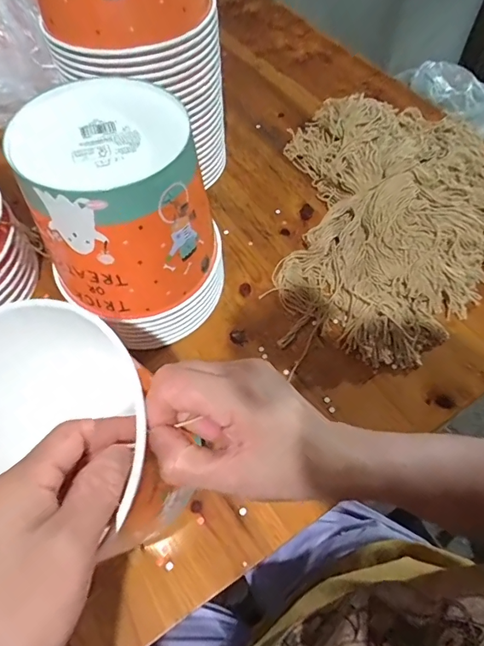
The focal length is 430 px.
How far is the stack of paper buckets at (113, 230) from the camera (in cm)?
37.9
